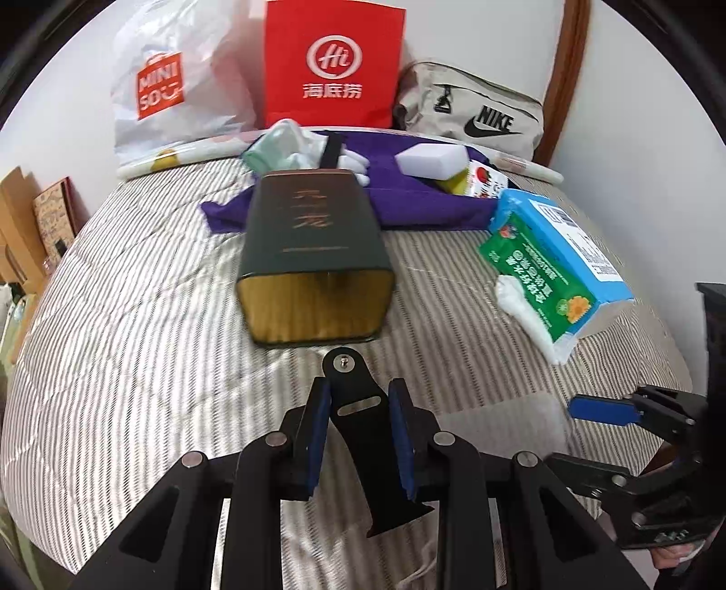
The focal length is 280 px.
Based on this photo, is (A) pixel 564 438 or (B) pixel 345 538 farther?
(A) pixel 564 438

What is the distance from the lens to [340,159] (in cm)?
27.8

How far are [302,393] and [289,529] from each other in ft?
0.254

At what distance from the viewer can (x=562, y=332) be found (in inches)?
6.90

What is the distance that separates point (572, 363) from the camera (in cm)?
18.4

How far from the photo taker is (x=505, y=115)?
0.388 m

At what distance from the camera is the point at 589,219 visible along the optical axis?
16.27 inches

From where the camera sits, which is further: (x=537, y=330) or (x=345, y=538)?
(x=537, y=330)

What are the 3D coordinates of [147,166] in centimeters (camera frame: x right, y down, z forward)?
(-33.1, -23.3, 29.5)

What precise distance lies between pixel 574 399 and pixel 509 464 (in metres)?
0.136

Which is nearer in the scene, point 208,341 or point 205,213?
point 208,341

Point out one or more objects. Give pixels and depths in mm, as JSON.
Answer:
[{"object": "purple cloth", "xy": [409, 200], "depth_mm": 233}, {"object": "white sponge", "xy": [431, 159], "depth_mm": 272}]

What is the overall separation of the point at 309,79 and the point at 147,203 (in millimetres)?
314

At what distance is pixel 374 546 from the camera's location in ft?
0.339

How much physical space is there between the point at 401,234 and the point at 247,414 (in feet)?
0.662

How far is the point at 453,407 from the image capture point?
15.5 centimetres

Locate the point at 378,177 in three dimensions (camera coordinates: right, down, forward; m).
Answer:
(0.025, -0.171, 0.315)

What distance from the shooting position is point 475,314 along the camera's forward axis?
0.661 feet
